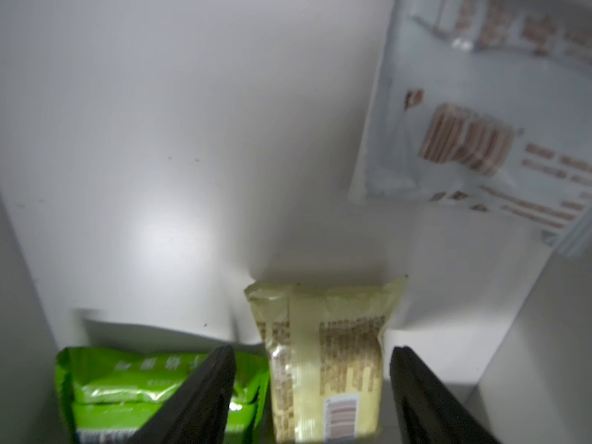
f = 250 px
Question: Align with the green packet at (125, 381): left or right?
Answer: left

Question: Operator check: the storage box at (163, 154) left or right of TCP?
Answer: left

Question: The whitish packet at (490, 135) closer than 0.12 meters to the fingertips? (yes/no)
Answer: yes

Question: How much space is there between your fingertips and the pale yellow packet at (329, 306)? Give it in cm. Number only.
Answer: 2.8

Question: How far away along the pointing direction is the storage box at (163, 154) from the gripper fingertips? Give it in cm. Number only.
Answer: 0.8

